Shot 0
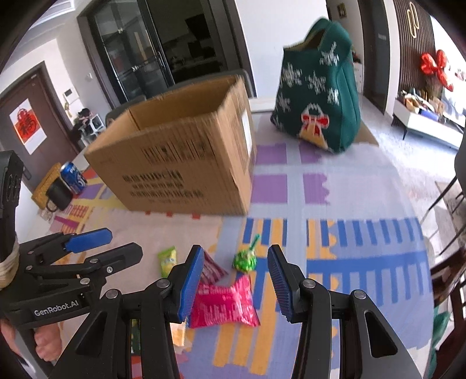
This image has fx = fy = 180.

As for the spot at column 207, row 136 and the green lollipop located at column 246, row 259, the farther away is the green lollipop located at column 246, row 259.
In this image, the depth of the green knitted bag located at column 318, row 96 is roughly 9.0in.
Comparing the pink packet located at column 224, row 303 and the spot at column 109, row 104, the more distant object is the spot at column 109, row 104.
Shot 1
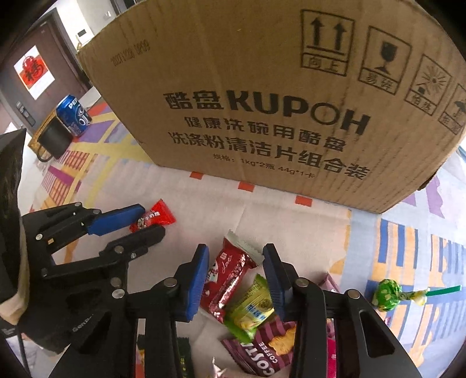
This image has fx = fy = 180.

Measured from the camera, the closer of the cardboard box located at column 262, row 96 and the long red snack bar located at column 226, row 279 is the cardboard box.
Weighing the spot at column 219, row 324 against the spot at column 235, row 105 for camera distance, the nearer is the spot at column 235, row 105.
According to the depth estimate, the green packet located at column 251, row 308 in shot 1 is 3.8in from the camera.
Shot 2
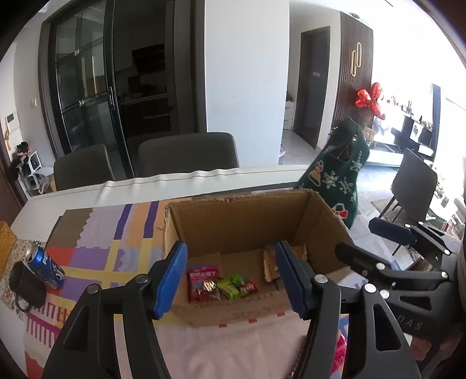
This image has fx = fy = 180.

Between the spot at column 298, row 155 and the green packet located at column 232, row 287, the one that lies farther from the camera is the spot at column 298, row 155.
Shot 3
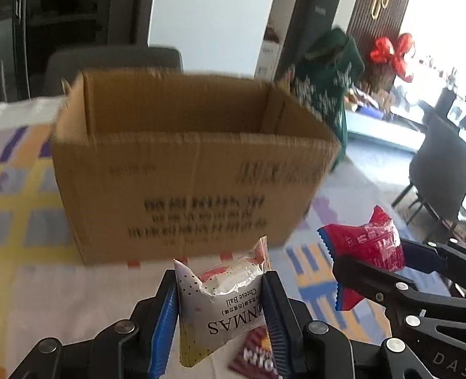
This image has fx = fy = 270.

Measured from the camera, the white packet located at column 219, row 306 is 3.9in away.
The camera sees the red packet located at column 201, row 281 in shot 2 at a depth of 10.8in.
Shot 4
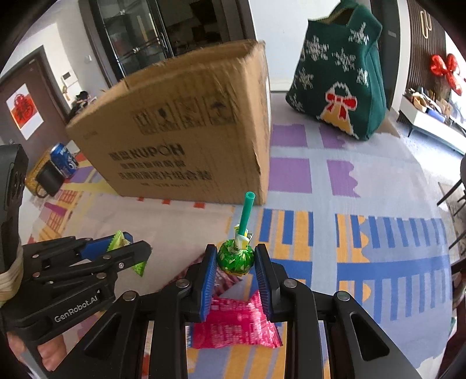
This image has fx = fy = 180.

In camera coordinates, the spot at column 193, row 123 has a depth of 4.5in.
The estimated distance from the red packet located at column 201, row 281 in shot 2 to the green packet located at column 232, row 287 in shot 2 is 2.1in.
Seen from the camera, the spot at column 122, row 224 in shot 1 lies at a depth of 5.4in.
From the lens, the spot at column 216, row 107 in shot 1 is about 3.2in away.
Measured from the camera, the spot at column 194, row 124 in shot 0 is 5.4in away.
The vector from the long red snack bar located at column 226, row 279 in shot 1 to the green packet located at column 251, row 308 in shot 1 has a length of 1.0in.
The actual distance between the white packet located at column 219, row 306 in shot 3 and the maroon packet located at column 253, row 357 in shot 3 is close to 5.5in.
